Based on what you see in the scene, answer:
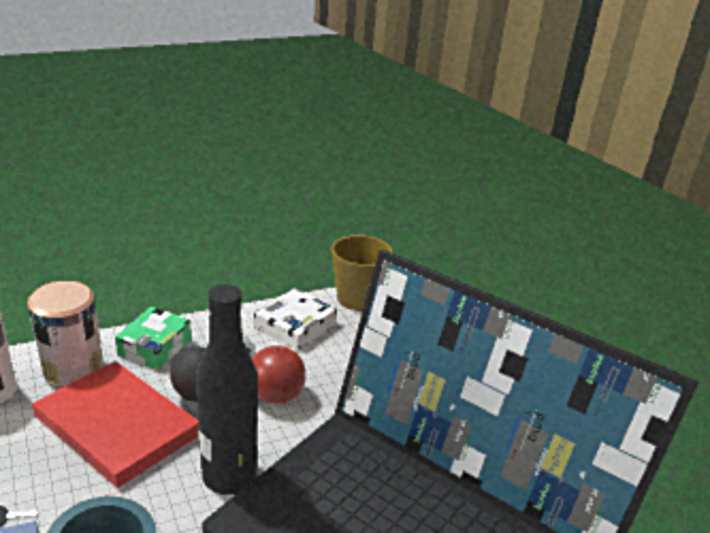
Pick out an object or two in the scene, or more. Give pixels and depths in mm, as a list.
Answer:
- laptop [461,491]: 788 mm

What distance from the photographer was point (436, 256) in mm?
2938

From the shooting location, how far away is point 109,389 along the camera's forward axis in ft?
2.842

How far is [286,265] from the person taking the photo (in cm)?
280.1

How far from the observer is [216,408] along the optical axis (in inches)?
27.97

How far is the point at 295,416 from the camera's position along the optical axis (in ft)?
2.897

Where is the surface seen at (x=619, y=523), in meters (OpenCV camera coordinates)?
(0.245, 0.241, 0.708)

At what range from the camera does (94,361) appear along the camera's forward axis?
898 millimetres

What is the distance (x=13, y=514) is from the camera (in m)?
0.720

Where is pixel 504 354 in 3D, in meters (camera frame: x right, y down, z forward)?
(0.145, 0.089, 0.754)

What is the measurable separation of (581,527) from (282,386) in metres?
0.348

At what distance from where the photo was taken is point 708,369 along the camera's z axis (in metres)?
2.446
